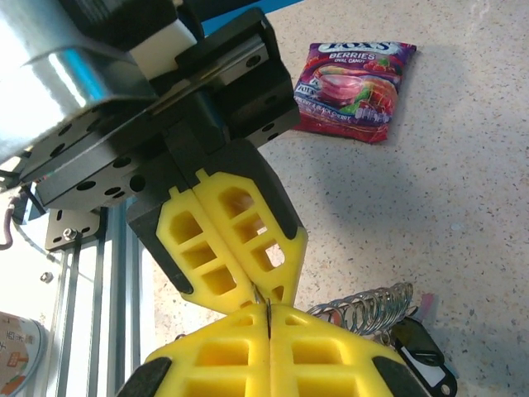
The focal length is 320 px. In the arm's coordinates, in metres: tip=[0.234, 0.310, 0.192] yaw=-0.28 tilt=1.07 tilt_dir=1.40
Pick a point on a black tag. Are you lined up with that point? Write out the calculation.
Black tag: pixel (421, 356)
Where the gripper would land if lowered straight down: (317, 382)
Error right in the picture ≈ 0.076 m
Error up in the picture ≈ 0.015 m
Picture right, in the arm's axes = (cos(yaw), sin(yaw)) = (cos(-0.28), sin(-0.28)) = (0.961, -0.276)
Picture up, in the arm's axes = (-sin(yaw), cos(yaw)) = (0.276, 0.961)
Move = error right · picture right + error up · picture up = 0.076 · (0.961, -0.276) + 0.015 · (0.276, 0.961) = (0.077, -0.007) m
Goal = tip + move = (0.234, 0.310) + (0.077, -0.007) = (0.311, 0.303) m
Length of the move = √(0.077² + (-0.007)²) = 0.077 m
Lined up (within 0.02 m)? 0.077 ≥ 0.02, so no
